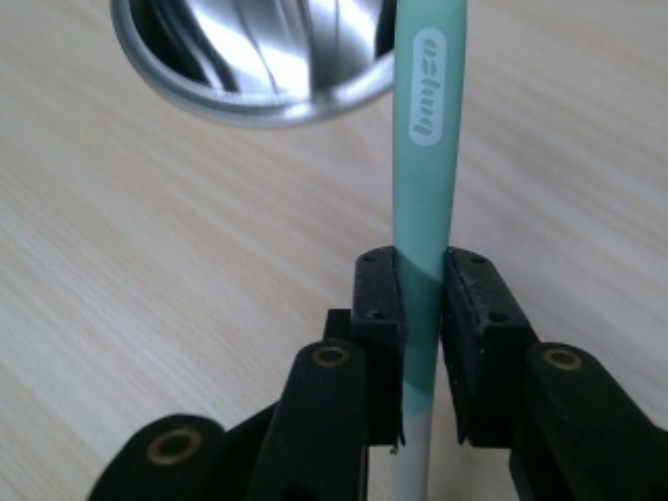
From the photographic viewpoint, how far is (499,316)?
0.071m

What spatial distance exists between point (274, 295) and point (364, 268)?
75 millimetres

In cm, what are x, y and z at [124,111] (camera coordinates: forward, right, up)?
(18.6, -8.2, 5.5)

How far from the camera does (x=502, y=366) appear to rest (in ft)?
0.227

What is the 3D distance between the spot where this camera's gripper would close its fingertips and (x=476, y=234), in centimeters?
5.0

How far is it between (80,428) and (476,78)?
0.605ft

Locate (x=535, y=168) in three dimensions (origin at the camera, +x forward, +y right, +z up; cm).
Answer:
(15.2, 7.0, 2.9)

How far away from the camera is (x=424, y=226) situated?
0.274 ft

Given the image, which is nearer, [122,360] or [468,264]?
[468,264]

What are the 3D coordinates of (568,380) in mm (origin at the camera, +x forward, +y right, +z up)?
(60, 33, -18)

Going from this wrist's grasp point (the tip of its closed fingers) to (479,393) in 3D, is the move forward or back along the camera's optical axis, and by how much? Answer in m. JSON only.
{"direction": "back", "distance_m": 0.040}

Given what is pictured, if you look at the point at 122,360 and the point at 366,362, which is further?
the point at 122,360

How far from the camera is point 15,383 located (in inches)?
6.59

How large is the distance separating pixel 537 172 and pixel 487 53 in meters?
0.050

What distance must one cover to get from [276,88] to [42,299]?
11.5 centimetres

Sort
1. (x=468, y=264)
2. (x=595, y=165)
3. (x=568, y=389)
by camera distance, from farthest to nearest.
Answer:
(x=595, y=165) > (x=468, y=264) > (x=568, y=389)

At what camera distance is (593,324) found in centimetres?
13.7

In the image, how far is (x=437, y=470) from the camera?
0.447ft

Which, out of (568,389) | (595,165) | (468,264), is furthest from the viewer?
(595,165)

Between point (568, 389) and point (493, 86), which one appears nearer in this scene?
point (568, 389)

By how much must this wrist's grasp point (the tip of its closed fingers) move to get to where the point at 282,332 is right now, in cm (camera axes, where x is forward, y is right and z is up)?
(4.3, -3.6, -2.1)

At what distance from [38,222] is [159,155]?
0.052 metres

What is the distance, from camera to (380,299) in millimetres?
78

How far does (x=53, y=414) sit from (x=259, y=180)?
0.348 feet

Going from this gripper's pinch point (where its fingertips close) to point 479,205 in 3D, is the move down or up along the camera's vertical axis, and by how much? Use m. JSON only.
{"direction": "up", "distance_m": 0.022}

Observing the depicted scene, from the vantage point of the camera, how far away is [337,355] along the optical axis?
70 mm

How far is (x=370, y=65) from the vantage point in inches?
6.63
